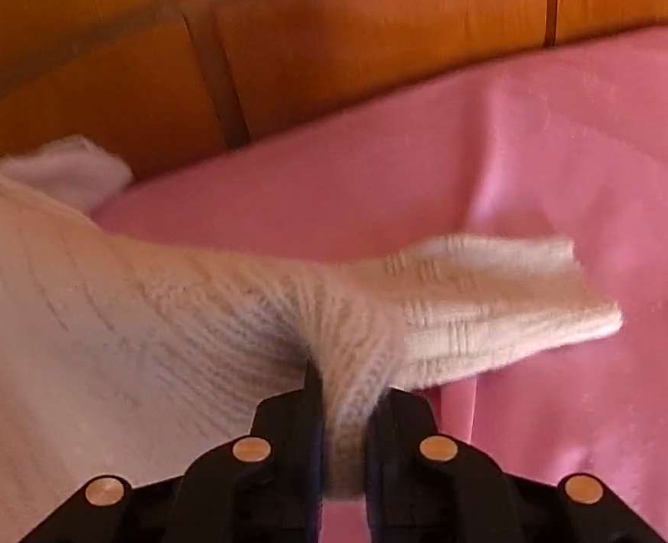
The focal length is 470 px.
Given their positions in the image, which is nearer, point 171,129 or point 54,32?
point 54,32

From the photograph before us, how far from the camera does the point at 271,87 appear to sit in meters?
0.446

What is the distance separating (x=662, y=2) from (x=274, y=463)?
31.68 inches

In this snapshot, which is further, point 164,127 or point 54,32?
point 164,127

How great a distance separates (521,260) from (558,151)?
0.155 m

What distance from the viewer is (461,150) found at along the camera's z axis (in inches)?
14.55

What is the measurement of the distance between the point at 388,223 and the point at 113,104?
0.933ft

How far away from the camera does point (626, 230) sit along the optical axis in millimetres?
289

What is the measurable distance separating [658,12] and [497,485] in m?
0.780

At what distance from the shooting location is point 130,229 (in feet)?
1.178

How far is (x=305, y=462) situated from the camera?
3.30 inches

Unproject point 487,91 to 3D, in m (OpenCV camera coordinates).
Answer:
(0.147, -0.170, 0.413)

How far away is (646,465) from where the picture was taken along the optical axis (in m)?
0.194

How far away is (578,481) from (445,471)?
0.025 m

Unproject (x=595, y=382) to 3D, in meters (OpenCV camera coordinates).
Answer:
(0.144, 0.064, 0.229)

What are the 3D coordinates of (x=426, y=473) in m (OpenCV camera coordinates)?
(0.017, 0.037, 0.080)

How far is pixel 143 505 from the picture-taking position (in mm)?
74

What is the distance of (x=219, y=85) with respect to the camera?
0.426 meters

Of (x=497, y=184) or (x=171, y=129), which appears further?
(x=171, y=129)

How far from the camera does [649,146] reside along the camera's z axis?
0.335 m

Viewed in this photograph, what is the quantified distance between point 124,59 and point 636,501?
497mm
